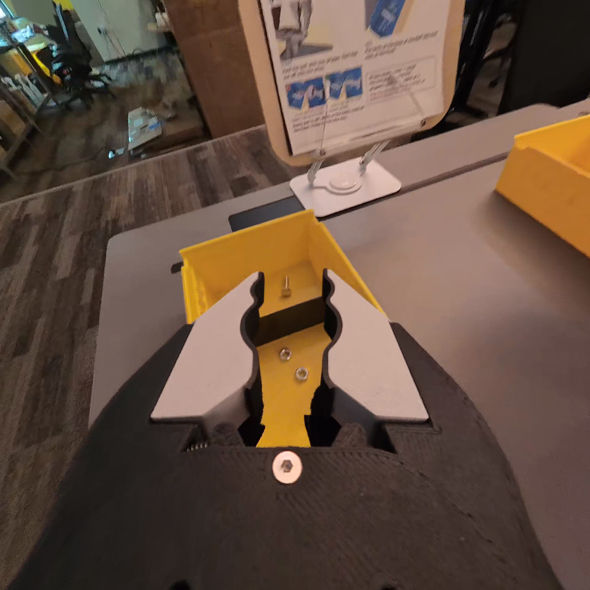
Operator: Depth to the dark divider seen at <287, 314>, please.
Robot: 33 cm
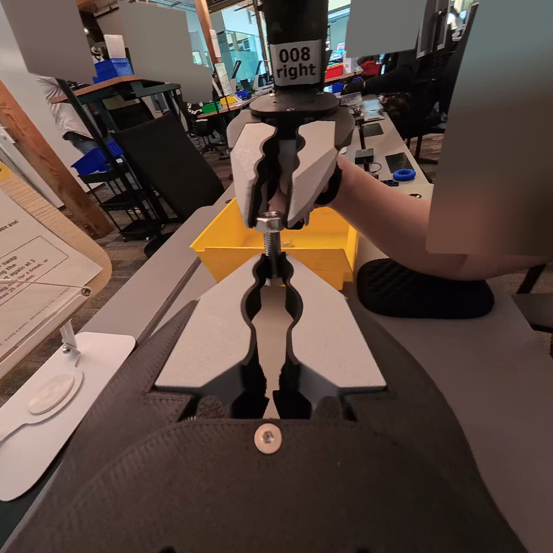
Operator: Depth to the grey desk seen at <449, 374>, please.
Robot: 28 cm
